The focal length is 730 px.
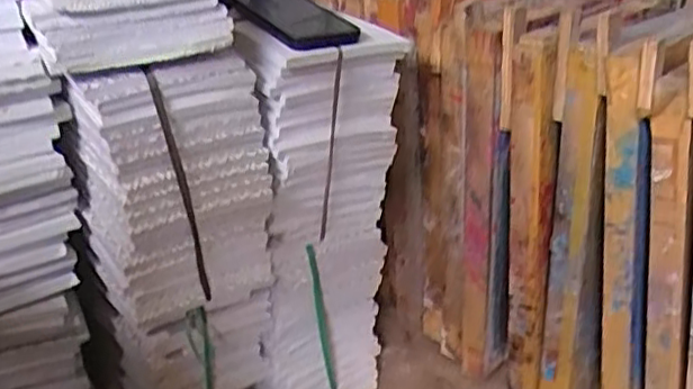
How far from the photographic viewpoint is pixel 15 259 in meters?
0.700

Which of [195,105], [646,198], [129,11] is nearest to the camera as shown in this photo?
[129,11]

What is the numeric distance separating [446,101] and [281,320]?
0.313 metres

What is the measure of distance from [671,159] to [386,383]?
454 mm

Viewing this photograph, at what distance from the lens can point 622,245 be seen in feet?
2.528

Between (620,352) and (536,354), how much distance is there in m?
0.108

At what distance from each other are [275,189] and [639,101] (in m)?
0.369

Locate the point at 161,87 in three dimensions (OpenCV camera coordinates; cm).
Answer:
(-16.2, -9.4, 64.4)

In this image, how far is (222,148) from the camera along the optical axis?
0.698m

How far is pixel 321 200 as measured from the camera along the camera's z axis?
777mm

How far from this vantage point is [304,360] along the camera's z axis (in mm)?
857

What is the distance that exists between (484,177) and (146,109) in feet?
1.316

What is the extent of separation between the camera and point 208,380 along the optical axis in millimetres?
786

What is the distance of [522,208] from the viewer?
2.699ft

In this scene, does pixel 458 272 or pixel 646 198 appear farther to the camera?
pixel 458 272

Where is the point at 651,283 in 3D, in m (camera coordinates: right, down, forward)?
(0.314, 0.092, 0.753)

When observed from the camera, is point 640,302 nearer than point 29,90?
No

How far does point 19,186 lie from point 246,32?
0.847 feet

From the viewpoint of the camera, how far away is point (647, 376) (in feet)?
2.607

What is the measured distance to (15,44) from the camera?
641 mm

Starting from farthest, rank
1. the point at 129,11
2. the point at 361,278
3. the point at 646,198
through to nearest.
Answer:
the point at 361,278
the point at 646,198
the point at 129,11

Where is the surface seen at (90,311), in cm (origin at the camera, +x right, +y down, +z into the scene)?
(-28.4, 13.0, 81.3)

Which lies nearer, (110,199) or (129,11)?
(129,11)
